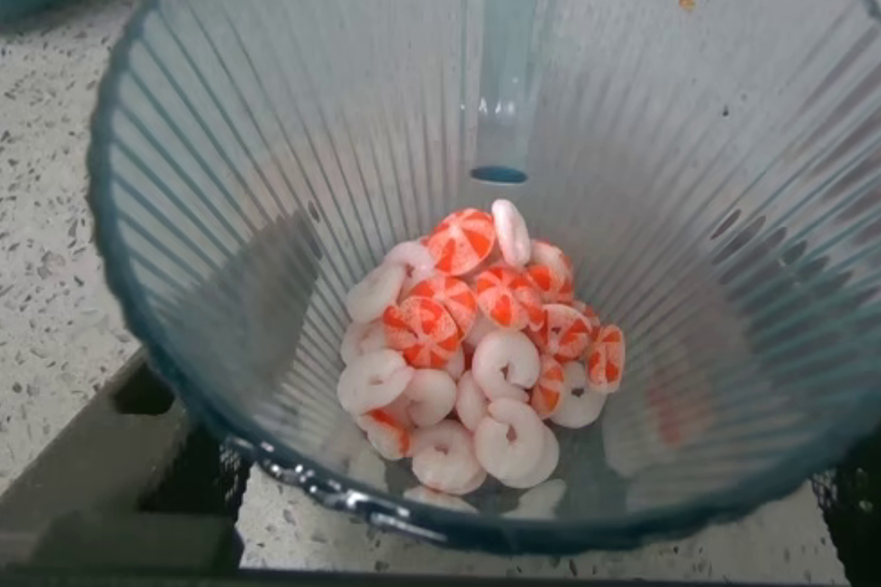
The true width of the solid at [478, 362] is 0.014 meters.
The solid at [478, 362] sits 0.121 meters from the camera.
